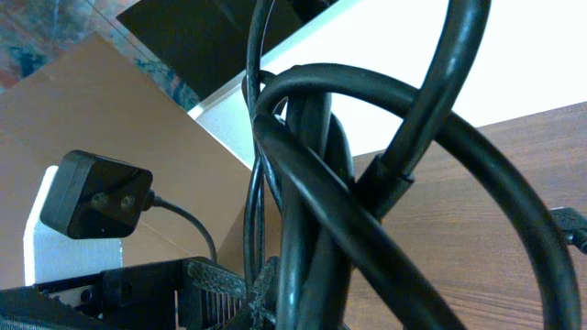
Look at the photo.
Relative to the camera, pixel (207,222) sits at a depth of 106 centimeters.
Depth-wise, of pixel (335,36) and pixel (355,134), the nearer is pixel (335,36).
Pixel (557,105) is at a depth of 57 centimeters.
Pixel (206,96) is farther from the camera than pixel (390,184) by 108 centimeters.
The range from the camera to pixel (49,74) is 80 centimeters.
